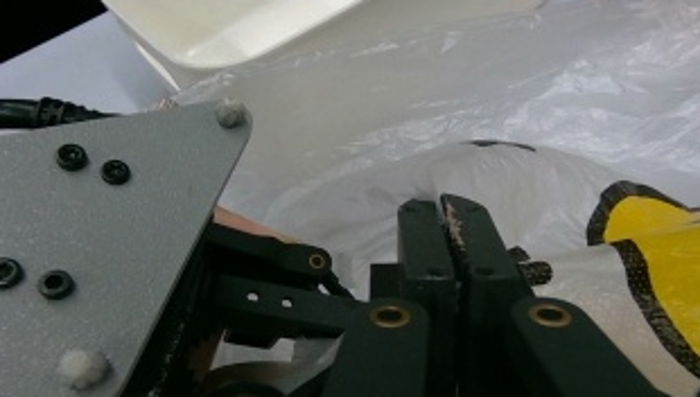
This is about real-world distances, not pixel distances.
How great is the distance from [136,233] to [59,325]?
0.02m

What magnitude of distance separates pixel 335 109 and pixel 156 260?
0.541 ft

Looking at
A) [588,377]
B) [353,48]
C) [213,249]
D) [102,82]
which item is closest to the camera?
[588,377]

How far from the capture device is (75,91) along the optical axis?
40.0cm

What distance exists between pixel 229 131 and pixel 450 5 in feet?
0.69

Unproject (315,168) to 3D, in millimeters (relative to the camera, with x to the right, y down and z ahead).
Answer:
(-17, -15, 242)

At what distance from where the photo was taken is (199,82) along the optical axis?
0.22 meters

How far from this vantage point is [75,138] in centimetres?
8.4

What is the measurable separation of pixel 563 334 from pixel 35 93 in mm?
448

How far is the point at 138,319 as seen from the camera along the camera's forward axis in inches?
3.03

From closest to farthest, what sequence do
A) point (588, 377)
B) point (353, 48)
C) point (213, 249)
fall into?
1. point (588, 377)
2. point (213, 249)
3. point (353, 48)

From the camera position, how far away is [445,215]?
0.405 ft

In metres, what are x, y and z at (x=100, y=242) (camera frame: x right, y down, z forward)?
(-0.038, 0.007, 0.079)

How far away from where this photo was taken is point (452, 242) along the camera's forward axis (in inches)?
4.42

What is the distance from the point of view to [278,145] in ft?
0.77

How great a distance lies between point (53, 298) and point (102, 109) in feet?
1.13

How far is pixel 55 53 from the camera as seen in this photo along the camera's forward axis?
1.444ft

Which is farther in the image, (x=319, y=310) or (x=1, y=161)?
(x=319, y=310)

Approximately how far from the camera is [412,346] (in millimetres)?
79

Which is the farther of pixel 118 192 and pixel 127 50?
pixel 127 50

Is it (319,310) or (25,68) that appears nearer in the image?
(319,310)

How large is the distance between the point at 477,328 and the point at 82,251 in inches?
2.77

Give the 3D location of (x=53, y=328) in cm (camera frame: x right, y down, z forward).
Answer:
(-4.2, 1.8, 7.2)
